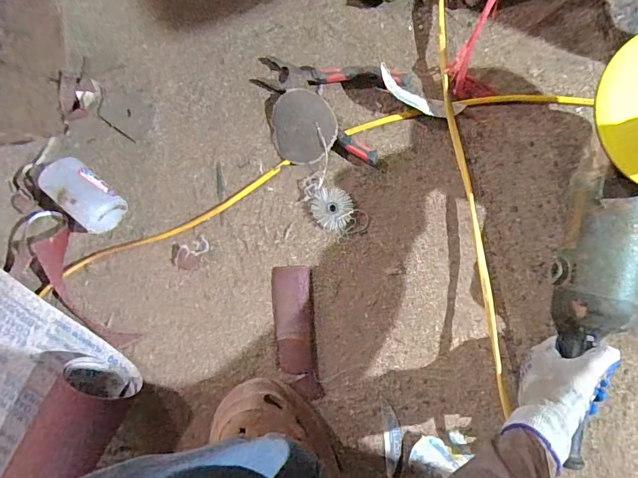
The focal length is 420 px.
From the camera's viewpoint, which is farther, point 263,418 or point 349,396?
point 349,396

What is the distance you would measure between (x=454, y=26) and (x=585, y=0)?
15.3 centimetres

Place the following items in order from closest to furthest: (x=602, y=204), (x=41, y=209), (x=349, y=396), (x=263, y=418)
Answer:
(x=602, y=204) → (x=263, y=418) → (x=349, y=396) → (x=41, y=209)

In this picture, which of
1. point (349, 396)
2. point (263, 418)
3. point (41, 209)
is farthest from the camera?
point (41, 209)

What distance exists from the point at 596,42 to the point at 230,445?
22.24 inches

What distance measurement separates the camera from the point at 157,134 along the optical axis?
1.815ft

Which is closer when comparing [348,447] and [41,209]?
[348,447]

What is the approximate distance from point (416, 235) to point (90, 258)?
0.41 meters

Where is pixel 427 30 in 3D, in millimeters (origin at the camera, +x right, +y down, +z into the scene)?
(132, -251, 496)

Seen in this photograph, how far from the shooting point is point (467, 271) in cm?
49.0

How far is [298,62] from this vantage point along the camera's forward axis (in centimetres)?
52.1

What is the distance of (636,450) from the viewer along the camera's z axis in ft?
1.52

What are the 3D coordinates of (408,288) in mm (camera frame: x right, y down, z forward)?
(110, 60, 500)

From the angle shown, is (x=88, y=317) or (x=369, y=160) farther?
(x=88, y=317)

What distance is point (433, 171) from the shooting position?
49.7 centimetres

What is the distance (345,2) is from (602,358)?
48.9 cm

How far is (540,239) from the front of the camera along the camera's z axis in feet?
1.56

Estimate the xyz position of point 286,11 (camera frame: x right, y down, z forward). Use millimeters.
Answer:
(-38, -279, 523)

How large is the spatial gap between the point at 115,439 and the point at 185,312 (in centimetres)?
16.1

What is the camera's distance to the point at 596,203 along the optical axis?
0.40 metres

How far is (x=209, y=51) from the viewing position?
0.54 metres

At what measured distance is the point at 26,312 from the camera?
554 millimetres

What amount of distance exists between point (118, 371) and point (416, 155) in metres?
0.45
